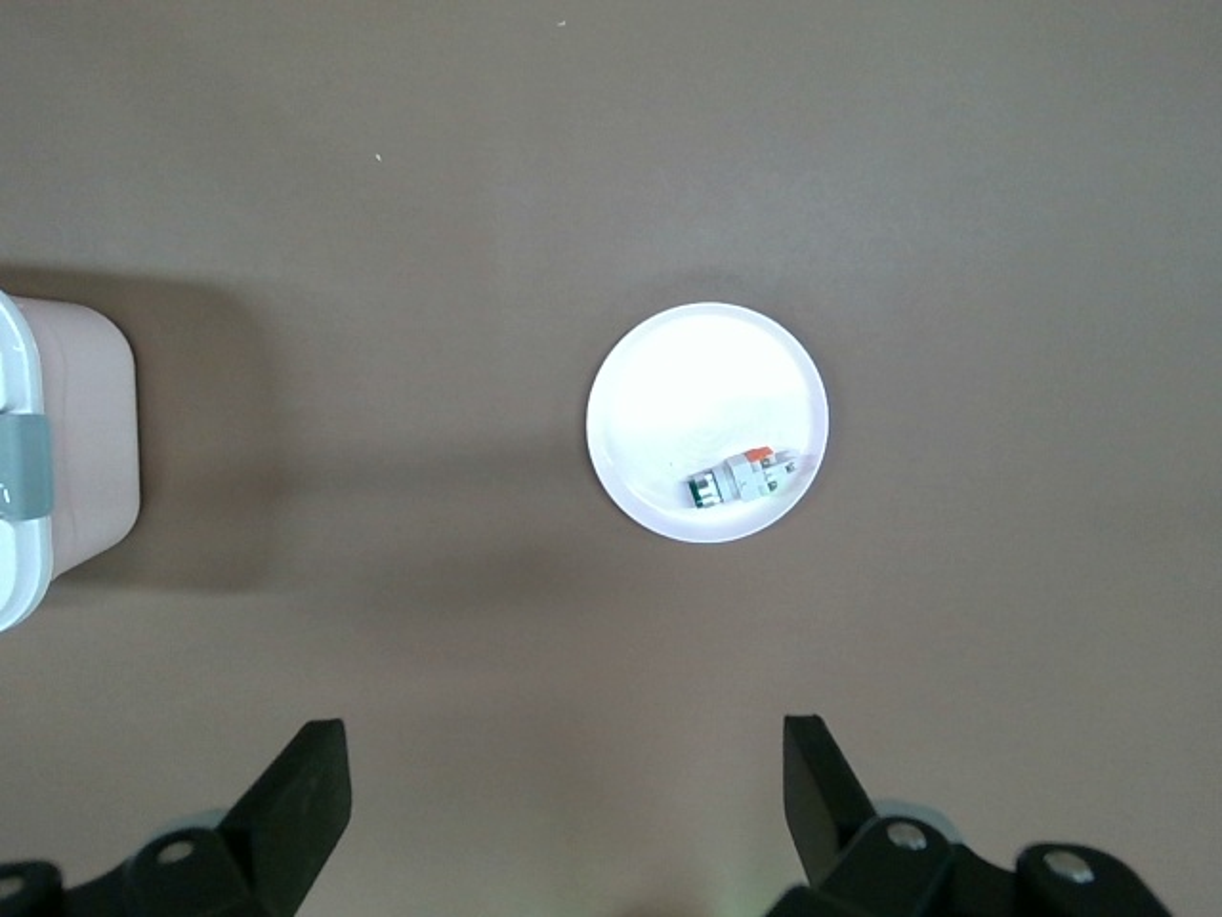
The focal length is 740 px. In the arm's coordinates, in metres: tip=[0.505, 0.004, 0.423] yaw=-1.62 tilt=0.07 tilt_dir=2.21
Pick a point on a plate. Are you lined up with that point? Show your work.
Plate: at (688, 394)
Where the gripper would land: (624, 450)
Offset right in the picture: about 0.050 m
Offset up in the picture: about 0.044 m
Picture right, in the arm's axes = (cos(yaw), sin(yaw)) = (cos(-1.62), sin(-1.62)) = (-0.049, -0.999)
Picture up, in the arm's axes = (-sin(yaw), cos(yaw)) = (0.999, -0.049)
Move = offset right * picture right + offset up * picture up = 0.050 * (-0.049, -0.999) + 0.044 * (0.999, -0.049) = (0.042, -0.052) m
Target = tip + move = (0.505, 0.004) + (0.042, -0.052) = (0.547, -0.048) m
Distance to move = sqrt(0.042^2 + (-0.052)^2) = 0.067 m
Lined up (within 0.02 m)? 0.067 >= 0.02, so no
